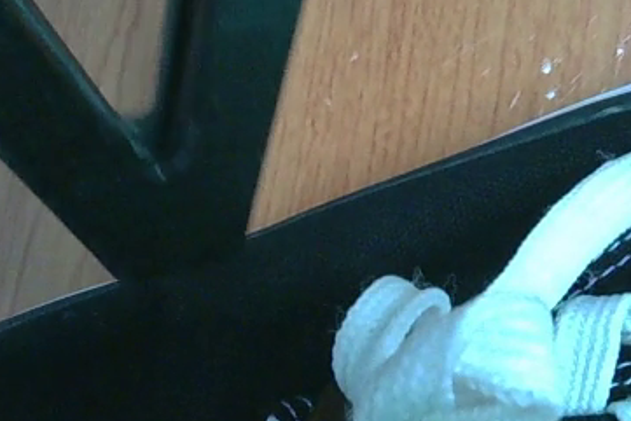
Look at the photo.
1. If someone accidentally deleted half the image and the knot survived, which half went, left or right?
left
2. If this photo were printed across a two-page spread, which page would the knot be on, left or right?
right
